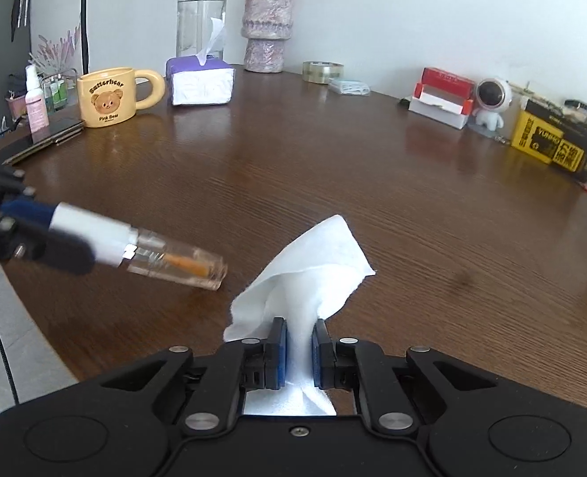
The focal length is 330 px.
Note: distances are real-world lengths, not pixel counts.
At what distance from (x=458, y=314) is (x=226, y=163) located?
26.0 cm

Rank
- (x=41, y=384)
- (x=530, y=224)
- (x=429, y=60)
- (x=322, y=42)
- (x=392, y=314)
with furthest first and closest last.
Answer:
(x=322, y=42)
(x=429, y=60)
(x=530, y=224)
(x=392, y=314)
(x=41, y=384)

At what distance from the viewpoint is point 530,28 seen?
0.451 meters

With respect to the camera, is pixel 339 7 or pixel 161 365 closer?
pixel 161 365

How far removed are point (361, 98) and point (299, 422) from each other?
0.681 meters

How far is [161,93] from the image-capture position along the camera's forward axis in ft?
1.480

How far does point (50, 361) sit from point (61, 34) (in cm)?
207.1

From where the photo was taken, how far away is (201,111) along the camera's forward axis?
0.471 meters

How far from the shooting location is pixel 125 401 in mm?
56

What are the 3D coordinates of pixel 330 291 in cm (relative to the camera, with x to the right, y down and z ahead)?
(1.5, 2.2, 13.4)

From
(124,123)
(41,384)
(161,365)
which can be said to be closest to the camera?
(161,365)

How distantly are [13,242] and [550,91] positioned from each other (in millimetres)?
842

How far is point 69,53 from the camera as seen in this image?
1.300 m

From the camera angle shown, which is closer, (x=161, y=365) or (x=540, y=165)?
(x=161, y=365)

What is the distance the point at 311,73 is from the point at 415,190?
501 millimetres

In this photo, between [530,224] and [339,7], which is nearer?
[530,224]

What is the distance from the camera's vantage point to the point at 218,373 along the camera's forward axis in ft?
0.238

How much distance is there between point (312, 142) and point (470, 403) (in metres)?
0.380

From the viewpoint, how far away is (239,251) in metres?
0.230

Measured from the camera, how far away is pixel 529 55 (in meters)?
0.486

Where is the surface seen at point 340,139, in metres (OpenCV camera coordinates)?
(0.062, -0.130, 0.419)

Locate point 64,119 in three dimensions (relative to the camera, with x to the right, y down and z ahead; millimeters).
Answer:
(-370, -194, 415)

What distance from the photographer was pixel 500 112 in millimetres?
557
